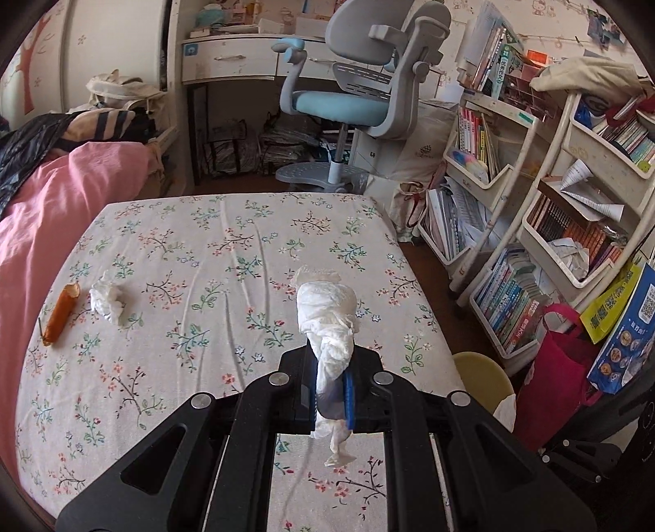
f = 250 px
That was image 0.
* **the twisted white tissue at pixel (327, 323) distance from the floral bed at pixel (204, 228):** 27.7cm
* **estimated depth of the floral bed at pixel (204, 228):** 30.4cm
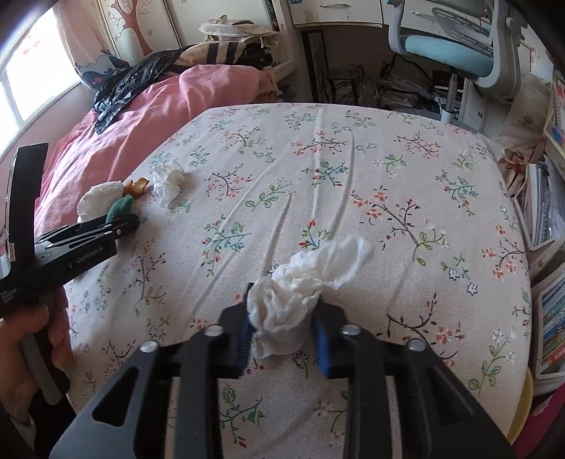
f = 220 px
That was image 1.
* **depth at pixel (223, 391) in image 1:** 9.6cm
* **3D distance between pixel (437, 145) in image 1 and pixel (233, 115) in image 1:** 29.1cm
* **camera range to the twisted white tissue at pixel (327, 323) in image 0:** 9.0cm
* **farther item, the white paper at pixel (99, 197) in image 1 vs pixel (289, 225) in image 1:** the white paper at pixel (99, 197) in image 1
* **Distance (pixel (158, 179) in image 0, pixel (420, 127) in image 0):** 84.5cm
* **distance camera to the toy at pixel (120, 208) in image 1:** 18.1cm
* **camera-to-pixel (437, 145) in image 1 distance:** 17.7cm
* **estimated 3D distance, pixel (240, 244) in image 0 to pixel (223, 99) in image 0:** 141.7cm
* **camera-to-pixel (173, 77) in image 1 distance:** 43.7cm
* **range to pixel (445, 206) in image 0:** 79.0cm
